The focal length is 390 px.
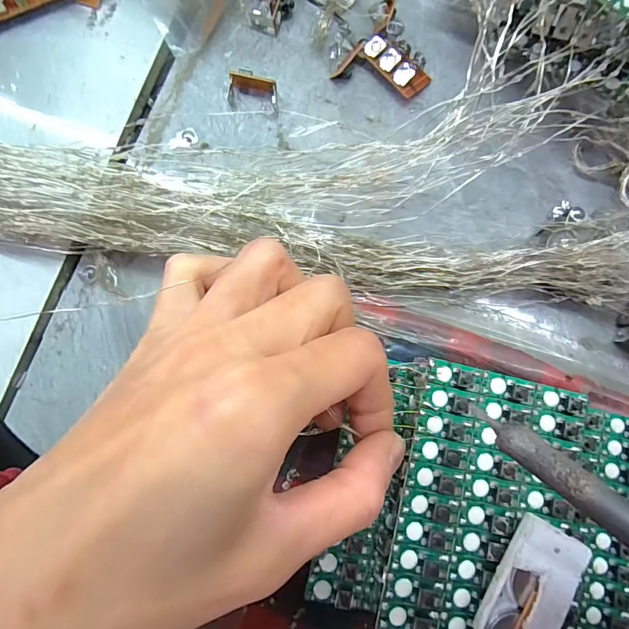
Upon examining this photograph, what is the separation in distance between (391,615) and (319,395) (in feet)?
0.32

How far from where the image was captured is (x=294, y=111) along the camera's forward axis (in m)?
0.19

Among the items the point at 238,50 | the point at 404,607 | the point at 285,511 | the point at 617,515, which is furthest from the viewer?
the point at 238,50

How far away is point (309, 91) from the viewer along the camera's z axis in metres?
0.19

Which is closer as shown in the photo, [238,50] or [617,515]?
[617,515]

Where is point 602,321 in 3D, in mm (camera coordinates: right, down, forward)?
(143, 3, 188)

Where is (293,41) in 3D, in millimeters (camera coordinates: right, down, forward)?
(-10, -136, 196)

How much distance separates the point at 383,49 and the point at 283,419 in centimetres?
18.9

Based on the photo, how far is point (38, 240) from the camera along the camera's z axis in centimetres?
16.9

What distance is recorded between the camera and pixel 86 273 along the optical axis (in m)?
0.17

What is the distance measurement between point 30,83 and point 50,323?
109mm

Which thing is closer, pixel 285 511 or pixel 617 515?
pixel 617 515

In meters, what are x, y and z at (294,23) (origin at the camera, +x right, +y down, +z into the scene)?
(-0.010, -0.146, 0.197)

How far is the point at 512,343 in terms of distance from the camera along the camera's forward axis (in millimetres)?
183

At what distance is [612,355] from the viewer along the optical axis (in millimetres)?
185

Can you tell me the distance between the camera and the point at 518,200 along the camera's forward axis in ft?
0.63

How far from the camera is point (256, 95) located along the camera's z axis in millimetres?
191

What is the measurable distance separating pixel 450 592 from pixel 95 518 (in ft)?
0.40

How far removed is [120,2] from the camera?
18.6 cm

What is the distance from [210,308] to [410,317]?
9.9cm

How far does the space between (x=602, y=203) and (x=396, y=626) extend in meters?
0.21

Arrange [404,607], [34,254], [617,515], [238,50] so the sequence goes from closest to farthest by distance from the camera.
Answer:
[617,515]
[404,607]
[34,254]
[238,50]

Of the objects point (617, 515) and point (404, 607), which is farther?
point (404, 607)
